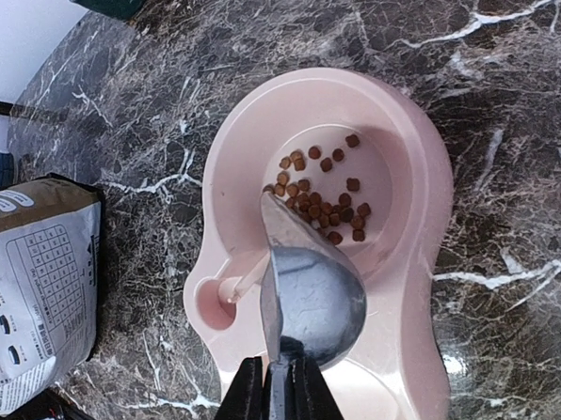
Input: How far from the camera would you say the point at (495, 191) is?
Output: ~16.5 cm
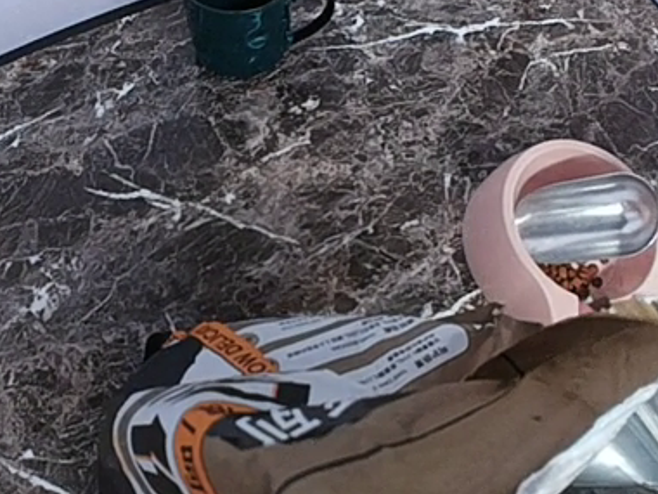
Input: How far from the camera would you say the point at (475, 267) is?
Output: ~41.7 cm
